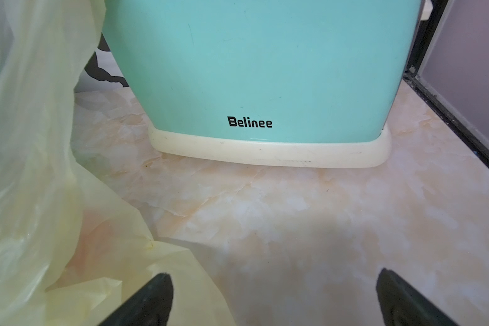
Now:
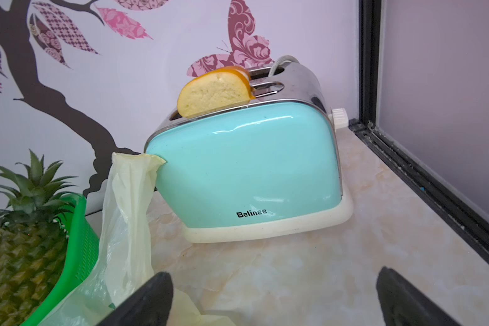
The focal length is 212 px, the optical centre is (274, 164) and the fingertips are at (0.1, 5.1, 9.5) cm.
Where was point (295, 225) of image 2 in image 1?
[307, 154]
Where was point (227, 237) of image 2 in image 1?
[209, 153]
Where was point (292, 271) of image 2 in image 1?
[291, 213]
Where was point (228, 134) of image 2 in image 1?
out of view
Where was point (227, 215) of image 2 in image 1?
[212, 118]
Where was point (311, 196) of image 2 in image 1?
[345, 118]
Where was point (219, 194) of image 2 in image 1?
[205, 78]
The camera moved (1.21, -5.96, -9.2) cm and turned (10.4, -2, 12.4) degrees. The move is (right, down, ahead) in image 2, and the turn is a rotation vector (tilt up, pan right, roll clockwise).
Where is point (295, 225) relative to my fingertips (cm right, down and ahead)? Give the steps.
Same point in image 1: (307, 154)
Lens distortion: small, but non-square pixels can throw off triangulation
Depth: about 30.1 cm
Right of the camera: about 3.0 cm
Down from the camera: about 8.1 cm
From the fingertips = (right, down, depth) - fingertips = (3.0, 8.1, 30.1) - (0.1, 5.1, 9.5) = (2.9, 3.0, 20.6) cm
Would the fingertips close on that exact spot? no
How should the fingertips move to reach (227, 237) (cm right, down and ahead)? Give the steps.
Same point in image 1: (209, 153)
Lens distortion: small, but non-square pixels can throw off triangulation
Depth: about 31.9 cm
Right of the camera: about -7.0 cm
Down from the camera: about 10.3 cm
From the fingertips = (right, down, depth) - fingertips = (-7.0, 10.3, 31.9) - (0.1, 5.1, 9.5) = (-7.1, 5.2, 22.4) cm
Would the fingertips close on that exact spot? no
